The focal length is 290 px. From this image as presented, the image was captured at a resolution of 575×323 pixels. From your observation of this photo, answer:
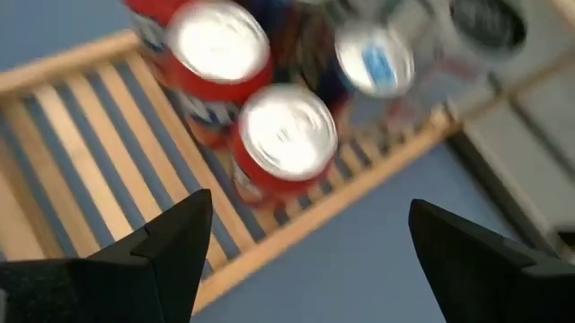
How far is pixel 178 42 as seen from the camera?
0.17m

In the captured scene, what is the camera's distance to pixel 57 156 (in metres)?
0.24

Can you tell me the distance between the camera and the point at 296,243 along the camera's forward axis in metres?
0.27

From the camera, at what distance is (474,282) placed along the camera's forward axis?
0.251ft

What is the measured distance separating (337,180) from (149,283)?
0.760 feet

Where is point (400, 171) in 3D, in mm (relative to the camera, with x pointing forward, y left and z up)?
(307, -113, -11)

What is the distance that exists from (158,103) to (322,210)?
0.18 metres

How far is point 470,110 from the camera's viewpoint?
0.28m

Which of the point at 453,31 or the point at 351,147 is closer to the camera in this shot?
the point at 453,31

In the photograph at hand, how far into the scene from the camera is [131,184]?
248mm

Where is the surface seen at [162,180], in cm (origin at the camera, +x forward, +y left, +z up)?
(25.4, 11.4, -1.7)

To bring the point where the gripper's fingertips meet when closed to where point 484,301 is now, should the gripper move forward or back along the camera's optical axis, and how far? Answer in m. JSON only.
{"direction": "back", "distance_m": 0.036}

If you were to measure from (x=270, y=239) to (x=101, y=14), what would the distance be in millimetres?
279

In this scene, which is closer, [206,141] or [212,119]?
[212,119]

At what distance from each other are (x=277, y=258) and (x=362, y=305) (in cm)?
8.7

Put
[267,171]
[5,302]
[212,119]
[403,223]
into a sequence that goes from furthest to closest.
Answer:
1. [403,223]
2. [212,119]
3. [267,171]
4. [5,302]

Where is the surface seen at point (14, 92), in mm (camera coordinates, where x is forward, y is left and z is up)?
(242, 234, 58)

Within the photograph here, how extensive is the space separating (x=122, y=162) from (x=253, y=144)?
160 millimetres

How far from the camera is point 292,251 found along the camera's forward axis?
0.26 meters

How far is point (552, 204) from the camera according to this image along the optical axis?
319mm

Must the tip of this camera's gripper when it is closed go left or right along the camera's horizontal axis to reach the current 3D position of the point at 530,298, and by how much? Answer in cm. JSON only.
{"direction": "right", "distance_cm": 4.1}

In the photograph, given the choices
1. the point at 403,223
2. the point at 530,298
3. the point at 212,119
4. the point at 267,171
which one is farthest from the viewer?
the point at 403,223

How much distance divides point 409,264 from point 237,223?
167 mm

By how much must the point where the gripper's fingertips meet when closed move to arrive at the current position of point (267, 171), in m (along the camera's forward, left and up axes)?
(0.043, 0.024, 0.013)

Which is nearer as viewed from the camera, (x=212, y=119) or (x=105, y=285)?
(x=105, y=285)

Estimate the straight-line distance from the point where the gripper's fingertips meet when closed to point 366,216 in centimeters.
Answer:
18.9

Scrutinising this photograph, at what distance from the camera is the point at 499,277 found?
0.07 m
